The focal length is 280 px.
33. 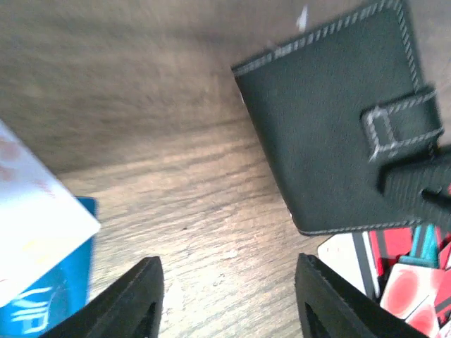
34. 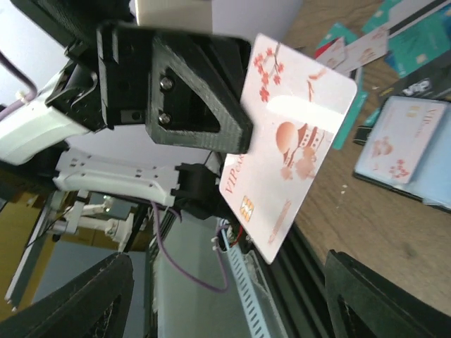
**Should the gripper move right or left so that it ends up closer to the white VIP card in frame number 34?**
Right.

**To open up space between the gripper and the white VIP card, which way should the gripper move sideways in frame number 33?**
Right.

